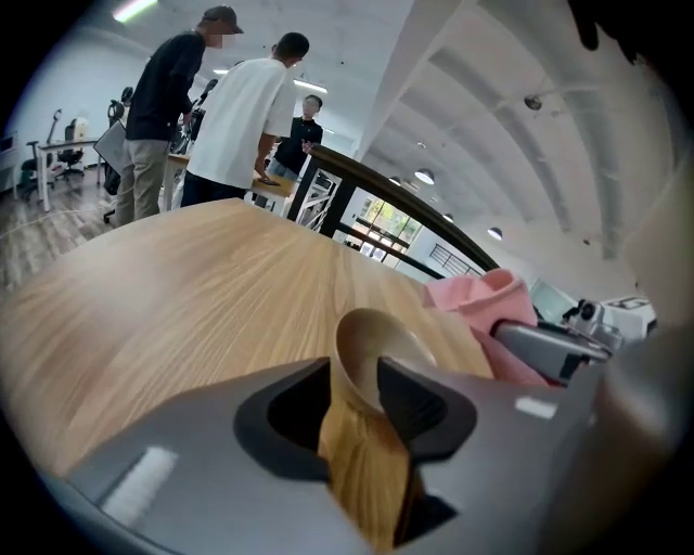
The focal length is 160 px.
Input: the point at (294, 330) or the point at (308, 315) nearer to camera
Output: The closer one is the point at (294, 330).
Input: What's the depth to the point at (222, 276) (inches)?
Output: The camera is 7.1 inches from the point at (222, 276).
Input: Camera distance of the point at (305, 284) (inches)?
Output: That's 10.1 inches.
Input: In terms of depth, which comes first from the camera: the point at (487, 176) or the point at (419, 287)?
Output: Pretty sure it's the point at (419, 287).
Input: Can you tell how far the point at (247, 188) is from the camera (inches)?
Output: I'd say 29.7 inches.
